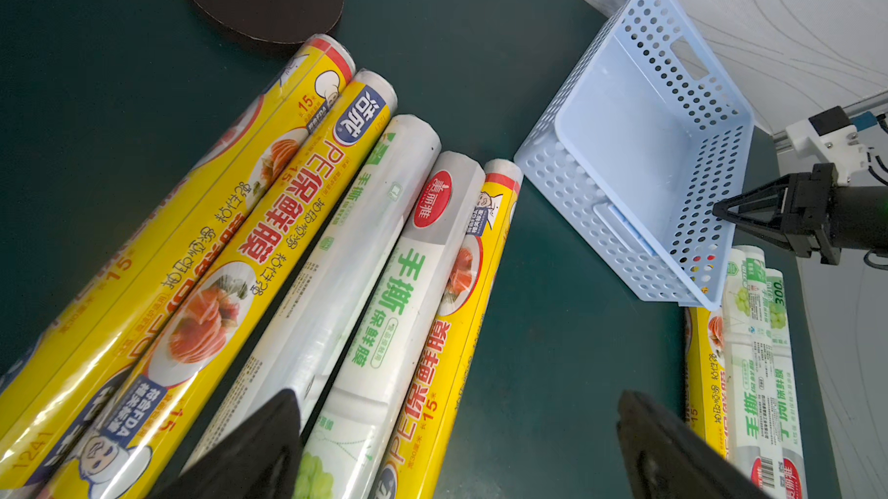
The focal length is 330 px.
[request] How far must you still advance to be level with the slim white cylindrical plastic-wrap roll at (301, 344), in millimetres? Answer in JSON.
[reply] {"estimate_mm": 82}
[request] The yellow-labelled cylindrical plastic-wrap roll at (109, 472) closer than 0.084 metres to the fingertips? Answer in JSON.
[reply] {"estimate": false}
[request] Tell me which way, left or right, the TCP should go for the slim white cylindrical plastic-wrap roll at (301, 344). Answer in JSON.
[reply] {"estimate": "left"}
